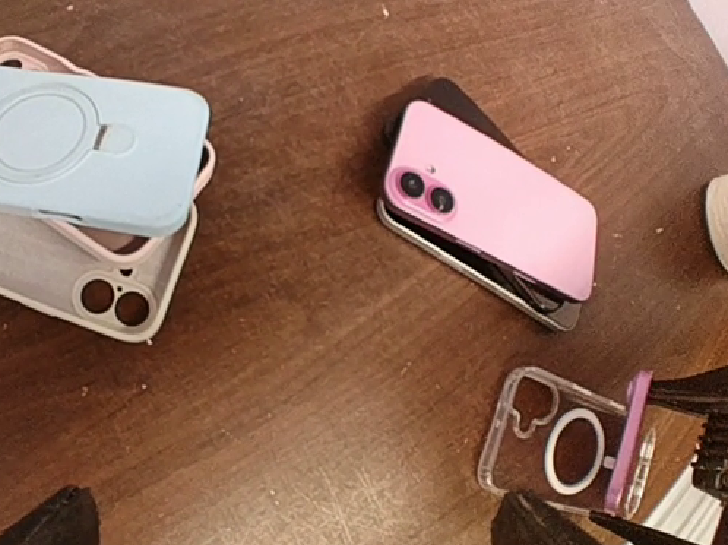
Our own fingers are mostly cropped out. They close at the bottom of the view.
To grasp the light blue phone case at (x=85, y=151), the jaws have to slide left.
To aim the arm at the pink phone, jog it 8.4cm right and 2.7cm up.
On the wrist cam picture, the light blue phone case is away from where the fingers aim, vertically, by 5.3cm up.
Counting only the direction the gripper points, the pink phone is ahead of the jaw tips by 18.2cm.
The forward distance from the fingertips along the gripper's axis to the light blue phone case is 13.3cm.
